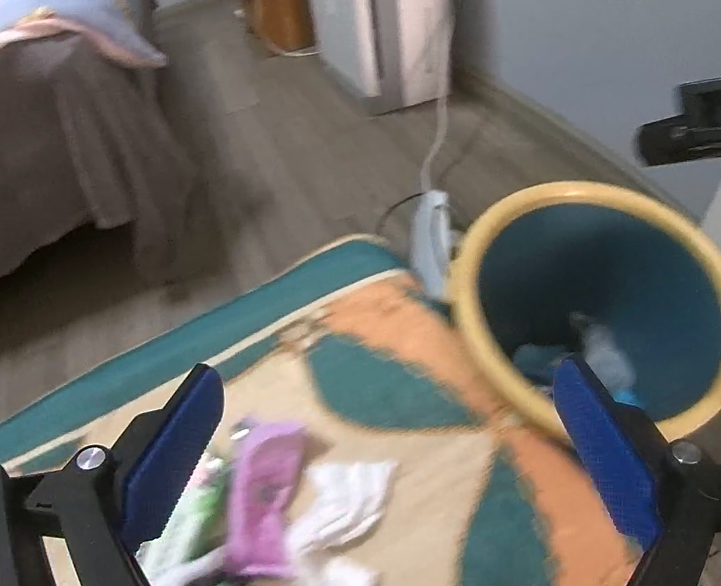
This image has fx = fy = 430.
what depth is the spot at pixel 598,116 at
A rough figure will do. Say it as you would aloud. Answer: sixty-eight centimetres
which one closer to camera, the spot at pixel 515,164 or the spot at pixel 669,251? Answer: the spot at pixel 669,251
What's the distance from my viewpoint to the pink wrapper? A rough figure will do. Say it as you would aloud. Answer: twenty-five centimetres
